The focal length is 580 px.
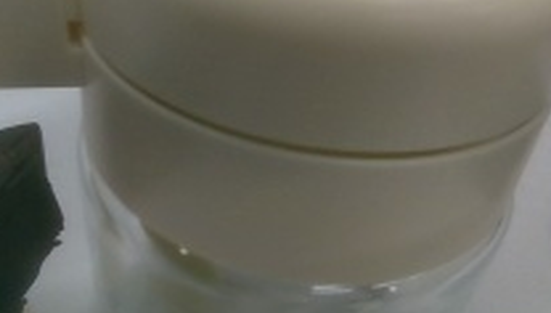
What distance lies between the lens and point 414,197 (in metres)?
0.078

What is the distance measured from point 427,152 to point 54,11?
0.177 feet

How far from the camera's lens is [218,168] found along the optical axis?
0.249 feet

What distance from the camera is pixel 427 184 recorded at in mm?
77

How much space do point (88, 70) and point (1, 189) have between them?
0.067 ft

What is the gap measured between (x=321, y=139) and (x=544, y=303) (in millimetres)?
140

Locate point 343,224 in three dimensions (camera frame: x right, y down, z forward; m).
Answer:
(0.009, 0.009, 0.079)

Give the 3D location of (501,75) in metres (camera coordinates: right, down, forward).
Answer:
(0.027, -0.010, 0.070)

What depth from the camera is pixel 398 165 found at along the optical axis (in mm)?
74

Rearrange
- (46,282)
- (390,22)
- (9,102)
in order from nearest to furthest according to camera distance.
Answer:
(390,22), (46,282), (9,102)

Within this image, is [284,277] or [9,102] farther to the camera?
[9,102]

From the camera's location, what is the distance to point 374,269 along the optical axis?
8.6cm

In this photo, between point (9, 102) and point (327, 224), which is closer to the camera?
point (327, 224)

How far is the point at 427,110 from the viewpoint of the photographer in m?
0.070

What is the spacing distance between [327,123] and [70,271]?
12.1 cm

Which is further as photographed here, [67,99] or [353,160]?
[67,99]

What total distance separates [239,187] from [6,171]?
0.032 meters

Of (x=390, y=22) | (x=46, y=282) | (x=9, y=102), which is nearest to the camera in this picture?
(x=390, y=22)

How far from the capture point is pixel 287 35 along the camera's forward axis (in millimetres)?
63

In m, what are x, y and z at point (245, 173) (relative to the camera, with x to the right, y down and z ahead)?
(-0.004, 0.002, 0.075)

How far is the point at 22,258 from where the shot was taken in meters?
0.081

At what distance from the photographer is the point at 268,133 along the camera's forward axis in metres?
0.071
